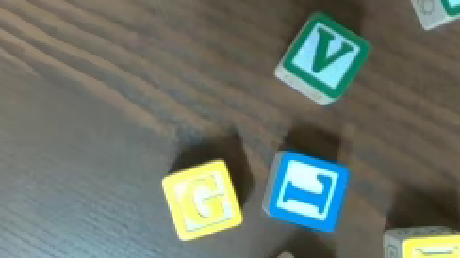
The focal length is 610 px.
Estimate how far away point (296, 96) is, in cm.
30.4
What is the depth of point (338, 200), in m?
0.270
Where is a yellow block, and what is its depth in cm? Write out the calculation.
Pixel: (198, 187)
Endpoints: (169, 210), (234, 190)
Size in the image = √((234 - 169)² + (210 - 190)²) = 68 px
Physical size ≈ 3.0 cm
Depth = focal length · physical size / size in the image = 610 · 3.0 / 68 = 26.9 cm
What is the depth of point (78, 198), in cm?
31.1
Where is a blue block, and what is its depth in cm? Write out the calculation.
Pixel: (306, 187)
Endpoints: (270, 181), (341, 200)
Size in the image = √((341 - 270)² + (200 - 181)²) = 73 px
Physical size ≈ 3.2 cm
Depth = focal length · physical size / size in the image = 610 · 3.2 / 73 = 26.7 cm
